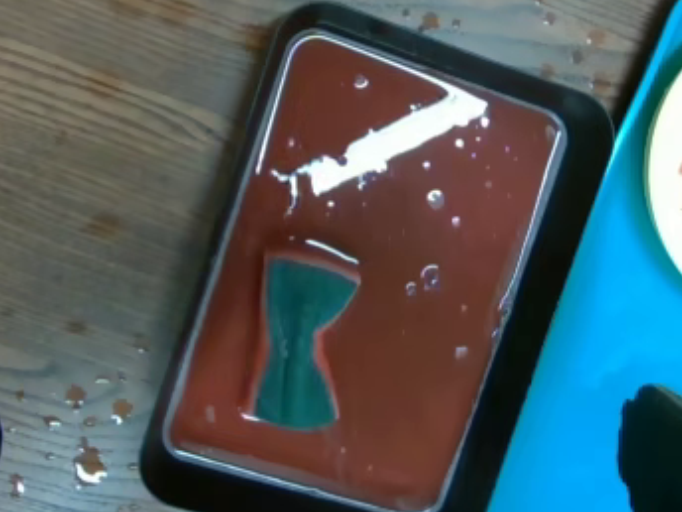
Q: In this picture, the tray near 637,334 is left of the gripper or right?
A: Right for the tray near 637,334.
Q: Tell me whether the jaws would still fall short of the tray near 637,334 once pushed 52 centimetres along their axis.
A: no
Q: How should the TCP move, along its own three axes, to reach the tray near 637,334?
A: Go 19.8 centimetres right, 17.9 centimetres down and 23.9 centimetres forward.
